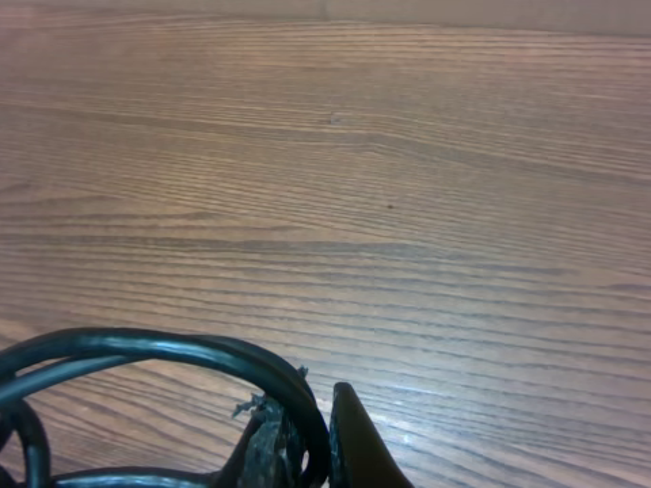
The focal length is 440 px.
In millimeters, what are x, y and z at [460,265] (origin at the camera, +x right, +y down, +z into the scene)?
(96, 15, 312)

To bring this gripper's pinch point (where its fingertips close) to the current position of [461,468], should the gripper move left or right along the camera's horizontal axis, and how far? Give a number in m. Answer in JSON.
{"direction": "right", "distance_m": 0.078}

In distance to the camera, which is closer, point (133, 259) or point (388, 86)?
point (133, 259)

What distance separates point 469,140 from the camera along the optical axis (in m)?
0.365

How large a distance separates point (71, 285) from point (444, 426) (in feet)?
0.955

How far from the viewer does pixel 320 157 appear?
1.230 ft

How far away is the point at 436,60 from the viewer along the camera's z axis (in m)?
0.418

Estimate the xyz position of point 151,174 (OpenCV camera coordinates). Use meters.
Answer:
(-0.154, -0.062, 0.389)

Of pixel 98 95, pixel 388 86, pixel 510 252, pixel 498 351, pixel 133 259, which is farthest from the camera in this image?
pixel 98 95

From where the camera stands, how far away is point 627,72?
38.2 centimetres

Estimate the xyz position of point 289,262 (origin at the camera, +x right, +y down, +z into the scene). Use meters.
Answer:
(-0.027, 0.014, 0.329)

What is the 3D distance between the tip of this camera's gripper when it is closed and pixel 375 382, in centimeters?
19.5

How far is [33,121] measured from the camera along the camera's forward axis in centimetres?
44.3

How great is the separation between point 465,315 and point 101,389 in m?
0.252

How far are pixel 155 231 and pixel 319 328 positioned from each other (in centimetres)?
16.0

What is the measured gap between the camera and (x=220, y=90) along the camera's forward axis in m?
0.432

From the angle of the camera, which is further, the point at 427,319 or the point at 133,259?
the point at 133,259

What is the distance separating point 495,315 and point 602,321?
6.7 centimetres

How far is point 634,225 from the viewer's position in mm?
311

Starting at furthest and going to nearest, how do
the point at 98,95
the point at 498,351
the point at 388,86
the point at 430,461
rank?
1. the point at 98,95
2. the point at 388,86
3. the point at 498,351
4. the point at 430,461

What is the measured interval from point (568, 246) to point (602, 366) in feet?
0.278

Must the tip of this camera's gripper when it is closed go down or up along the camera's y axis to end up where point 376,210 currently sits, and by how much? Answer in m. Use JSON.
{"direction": "up", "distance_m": 0.060}

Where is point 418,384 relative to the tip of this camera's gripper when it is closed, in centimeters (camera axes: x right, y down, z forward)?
(5.8, 5.4, 18.1)

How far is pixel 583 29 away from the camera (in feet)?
1.341

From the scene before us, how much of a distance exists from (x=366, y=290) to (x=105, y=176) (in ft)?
0.849

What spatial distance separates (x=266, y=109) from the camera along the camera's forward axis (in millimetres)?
411
